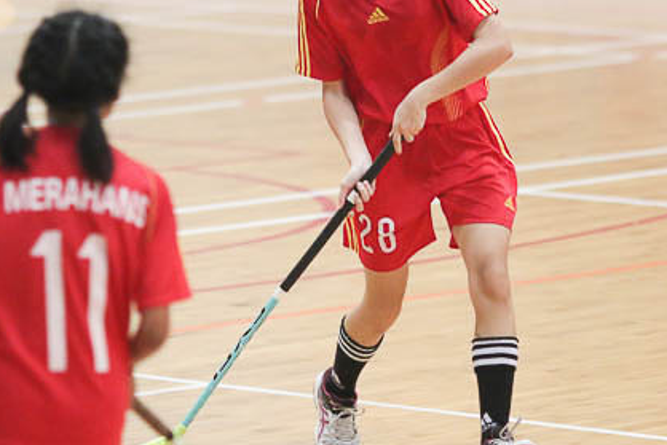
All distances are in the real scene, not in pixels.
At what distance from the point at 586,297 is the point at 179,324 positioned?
1.51 meters

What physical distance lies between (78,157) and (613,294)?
24.9ft

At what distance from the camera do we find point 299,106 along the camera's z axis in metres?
22.9

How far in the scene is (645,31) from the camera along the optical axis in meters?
27.3

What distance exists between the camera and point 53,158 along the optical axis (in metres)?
7.20

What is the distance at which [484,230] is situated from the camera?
34.4 feet

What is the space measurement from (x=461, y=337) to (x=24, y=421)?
665 centimetres

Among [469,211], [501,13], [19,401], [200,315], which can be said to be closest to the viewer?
[19,401]

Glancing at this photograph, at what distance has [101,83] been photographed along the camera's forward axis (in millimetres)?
7294

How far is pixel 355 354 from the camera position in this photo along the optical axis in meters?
11.2

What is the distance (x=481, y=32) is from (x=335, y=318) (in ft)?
12.8

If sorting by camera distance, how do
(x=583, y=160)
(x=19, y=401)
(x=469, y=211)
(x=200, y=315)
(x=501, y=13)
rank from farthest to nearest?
(x=501, y=13) → (x=583, y=160) → (x=200, y=315) → (x=469, y=211) → (x=19, y=401)

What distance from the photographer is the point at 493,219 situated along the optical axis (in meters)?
10.5

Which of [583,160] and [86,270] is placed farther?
[583,160]

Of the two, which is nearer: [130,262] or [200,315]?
[130,262]

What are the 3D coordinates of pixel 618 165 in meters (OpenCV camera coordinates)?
(1.33, -0.27, 19.18)

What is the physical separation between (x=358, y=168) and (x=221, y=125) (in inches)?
453

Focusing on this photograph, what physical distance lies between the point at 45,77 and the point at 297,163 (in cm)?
1238

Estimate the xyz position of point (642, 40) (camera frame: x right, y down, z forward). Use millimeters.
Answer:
(1994, -1175, 26536)

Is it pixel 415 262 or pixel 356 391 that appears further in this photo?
pixel 415 262

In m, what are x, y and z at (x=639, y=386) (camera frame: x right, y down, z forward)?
(0.92, 0.49, 12.34)

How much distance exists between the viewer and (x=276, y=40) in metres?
27.4

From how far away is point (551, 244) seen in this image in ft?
53.2
